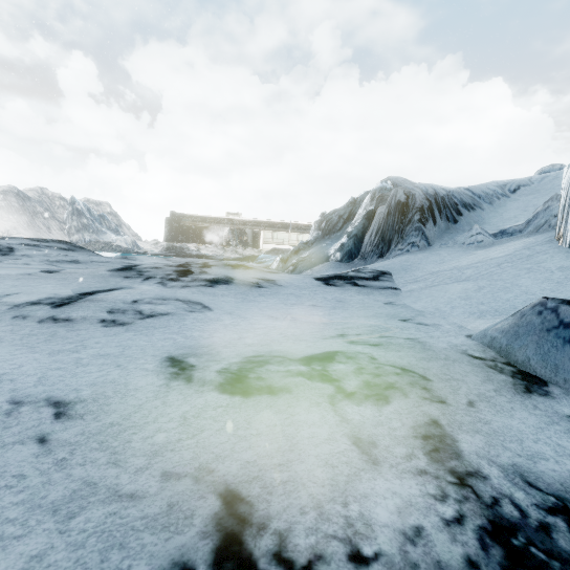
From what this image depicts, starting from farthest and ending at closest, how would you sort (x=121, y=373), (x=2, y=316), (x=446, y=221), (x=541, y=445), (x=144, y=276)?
(x=446, y=221) → (x=144, y=276) → (x=2, y=316) → (x=121, y=373) → (x=541, y=445)

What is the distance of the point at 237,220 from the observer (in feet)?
165

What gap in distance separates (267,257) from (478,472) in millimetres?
20020

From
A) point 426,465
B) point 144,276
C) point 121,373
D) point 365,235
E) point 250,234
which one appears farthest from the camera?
point 250,234

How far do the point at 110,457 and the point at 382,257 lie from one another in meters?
10.3

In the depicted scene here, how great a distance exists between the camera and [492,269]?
5.78m

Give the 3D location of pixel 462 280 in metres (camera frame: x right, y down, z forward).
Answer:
(2.99, -0.07, 5.77)

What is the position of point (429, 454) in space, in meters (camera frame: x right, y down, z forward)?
(0.54, 0.63, 1.26)

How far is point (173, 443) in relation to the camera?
1.22m

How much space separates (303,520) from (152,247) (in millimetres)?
42482

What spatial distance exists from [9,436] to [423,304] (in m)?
4.60

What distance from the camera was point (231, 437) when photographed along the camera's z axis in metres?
1.26

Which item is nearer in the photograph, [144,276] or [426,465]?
[426,465]

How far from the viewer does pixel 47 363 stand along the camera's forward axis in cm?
193

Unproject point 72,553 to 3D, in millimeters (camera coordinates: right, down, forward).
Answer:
(-527, 666, 798)

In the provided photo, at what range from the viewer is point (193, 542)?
2.74 feet

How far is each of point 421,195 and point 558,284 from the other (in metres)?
6.87

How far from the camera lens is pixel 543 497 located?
3.76 feet

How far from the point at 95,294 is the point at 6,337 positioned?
1545 millimetres

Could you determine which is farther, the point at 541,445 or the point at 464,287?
the point at 464,287

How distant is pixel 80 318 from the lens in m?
2.87

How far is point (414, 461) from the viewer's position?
1208 millimetres

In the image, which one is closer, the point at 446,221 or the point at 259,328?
the point at 259,328
